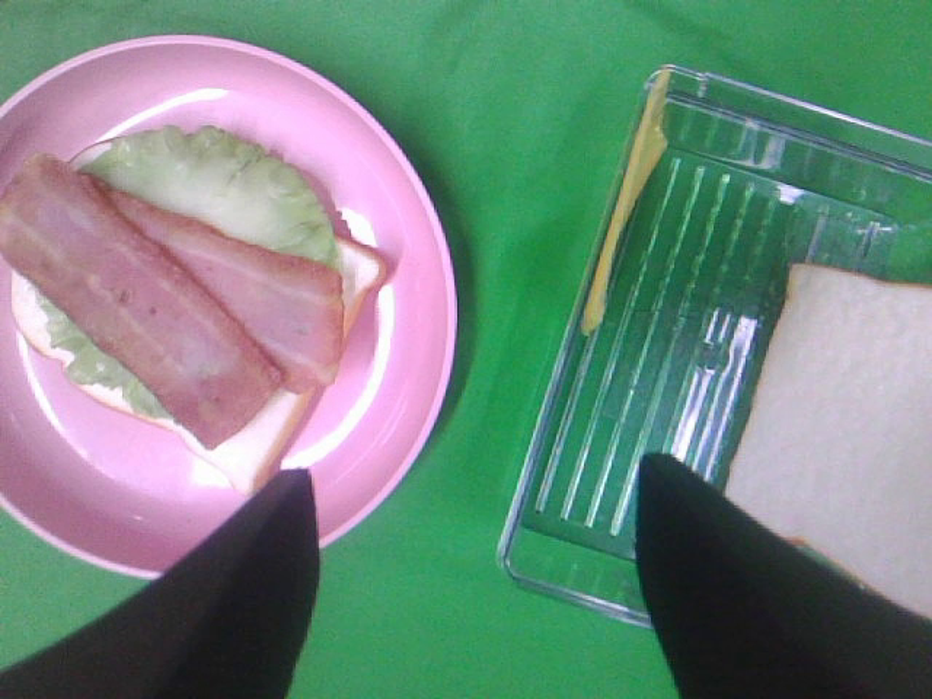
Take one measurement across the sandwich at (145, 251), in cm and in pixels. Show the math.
Real span ≈ 14.6 cm
Endpoints: (19, 171), (336, 372)
Span in pixels = √((336 − 19)² + (372 − 171)²) = 375 px
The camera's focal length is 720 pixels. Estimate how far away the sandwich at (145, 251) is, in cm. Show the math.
Distance from the camera = focal length × real span ÷ span in pixels = 720 × 14.6 ÷ 375 = 28.0 cm
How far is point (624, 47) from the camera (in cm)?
31.8
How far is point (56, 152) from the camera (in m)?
0.303
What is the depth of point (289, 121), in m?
0.305
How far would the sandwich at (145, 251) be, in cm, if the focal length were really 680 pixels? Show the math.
Distance from the camera = focal length × real span ÷ span in pixels = 680 × 14.6 ÷ 375 = 26.5 cm
